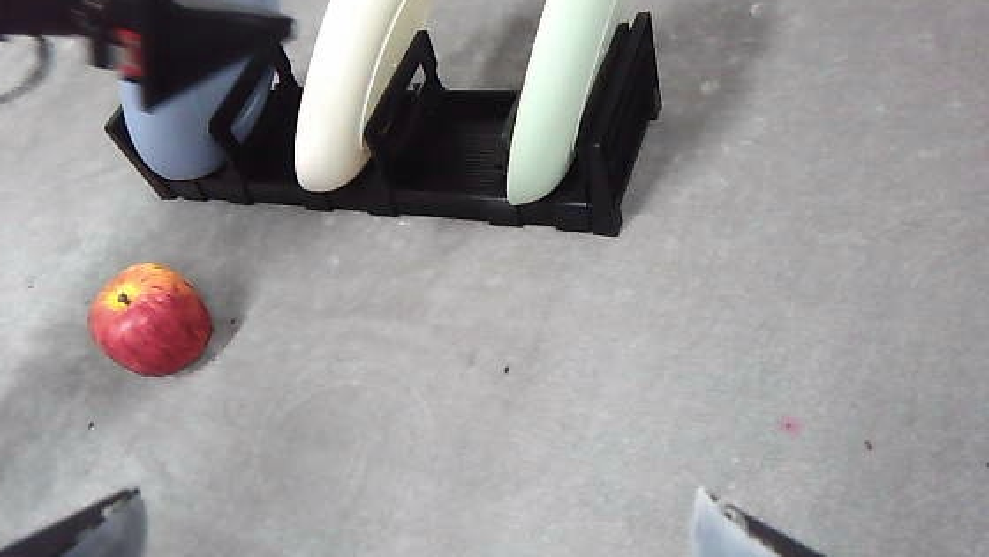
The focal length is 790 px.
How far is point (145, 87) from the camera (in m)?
0.425
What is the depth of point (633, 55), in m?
0.480
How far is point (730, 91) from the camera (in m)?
0.544
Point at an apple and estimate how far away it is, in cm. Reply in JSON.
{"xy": [150, 322], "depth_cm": 52.0}
